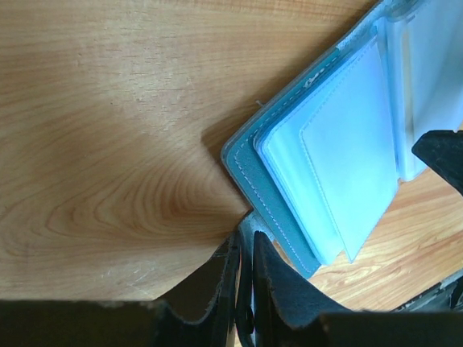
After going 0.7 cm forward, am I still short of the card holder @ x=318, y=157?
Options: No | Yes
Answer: Yes
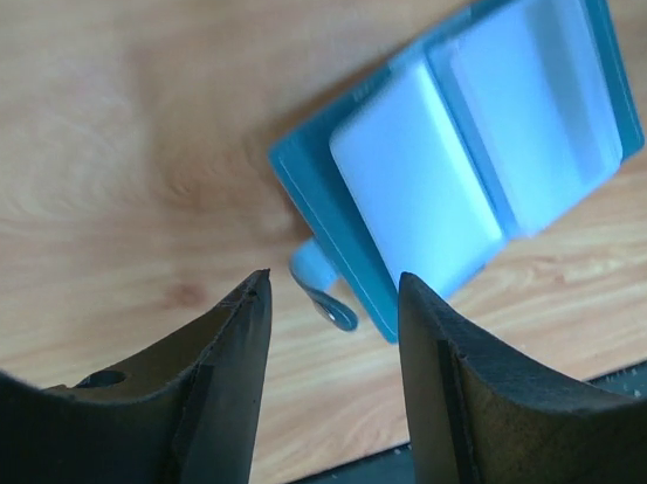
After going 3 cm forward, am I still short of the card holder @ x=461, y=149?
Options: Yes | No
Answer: Yes
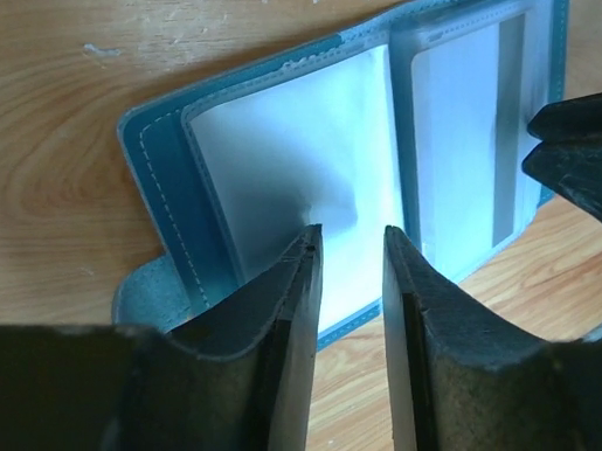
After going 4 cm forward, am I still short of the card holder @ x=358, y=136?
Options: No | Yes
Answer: No
